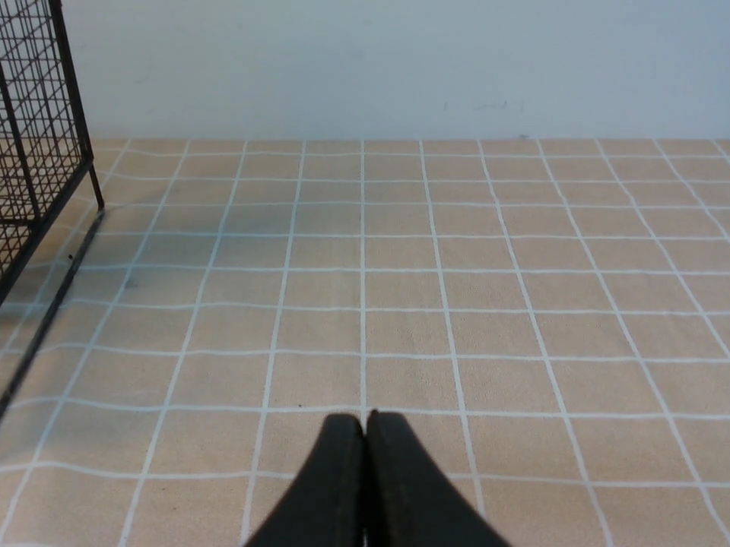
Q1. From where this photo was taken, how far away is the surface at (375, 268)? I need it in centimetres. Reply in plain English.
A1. Seen from the camera, the surface at (375, 268) lies at a depth of 45.8 cm.

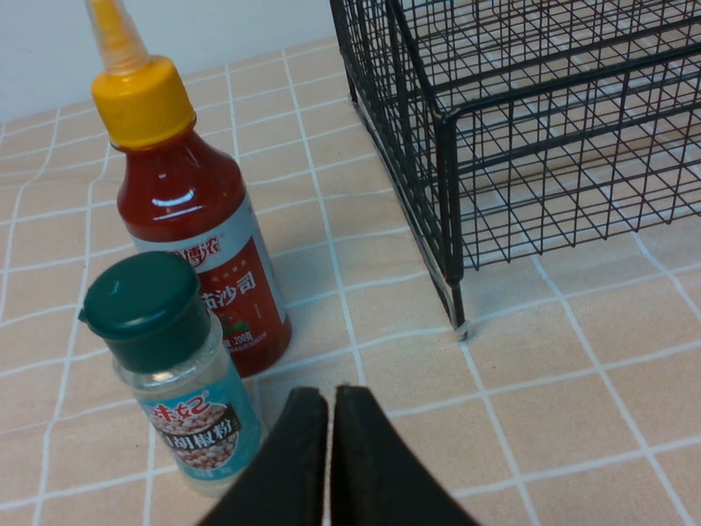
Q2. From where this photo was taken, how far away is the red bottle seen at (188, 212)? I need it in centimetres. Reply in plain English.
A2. Seen from the camera, the red bottle seen at (188, 212) lies at a depth of 23.6 cm.

